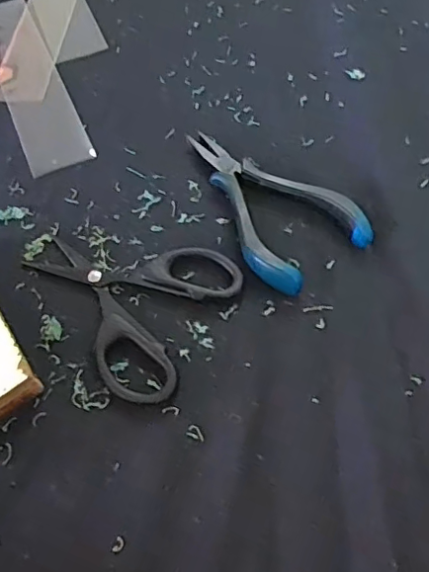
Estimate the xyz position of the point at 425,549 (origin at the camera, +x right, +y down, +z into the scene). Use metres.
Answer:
(0.079, 0.099, 0.226)

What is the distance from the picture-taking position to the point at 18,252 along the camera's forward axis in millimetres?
301

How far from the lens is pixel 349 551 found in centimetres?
22.6

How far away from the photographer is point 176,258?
0.298m

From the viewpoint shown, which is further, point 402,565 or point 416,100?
point 416,100

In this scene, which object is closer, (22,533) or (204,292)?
(22,533)

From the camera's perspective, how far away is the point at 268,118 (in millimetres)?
354

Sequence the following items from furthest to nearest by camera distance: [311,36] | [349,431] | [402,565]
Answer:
[311,36], [349,431], [402,565]

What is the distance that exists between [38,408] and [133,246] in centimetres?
9.7

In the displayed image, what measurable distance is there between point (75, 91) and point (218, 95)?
99 mm

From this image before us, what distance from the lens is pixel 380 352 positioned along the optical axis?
26.8 cm

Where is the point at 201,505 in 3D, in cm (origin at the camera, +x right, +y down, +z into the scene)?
(-0.6, 8.7, 23.4)

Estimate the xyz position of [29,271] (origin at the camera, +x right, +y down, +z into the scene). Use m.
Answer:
(-0.099, -0.008, 0.293)

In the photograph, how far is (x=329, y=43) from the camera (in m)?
0.387

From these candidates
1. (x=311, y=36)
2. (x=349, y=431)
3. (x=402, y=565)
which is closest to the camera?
(x=402, y=565)

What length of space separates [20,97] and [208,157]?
148 mm

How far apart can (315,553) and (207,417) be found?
2.61 inches

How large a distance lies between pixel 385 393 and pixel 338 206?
100 millimetres

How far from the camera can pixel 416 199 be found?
1.021 feet

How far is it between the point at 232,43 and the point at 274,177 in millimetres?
142

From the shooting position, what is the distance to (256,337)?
0.273 metres

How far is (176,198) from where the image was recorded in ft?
1.045

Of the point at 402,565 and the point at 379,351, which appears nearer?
the point at 402,565
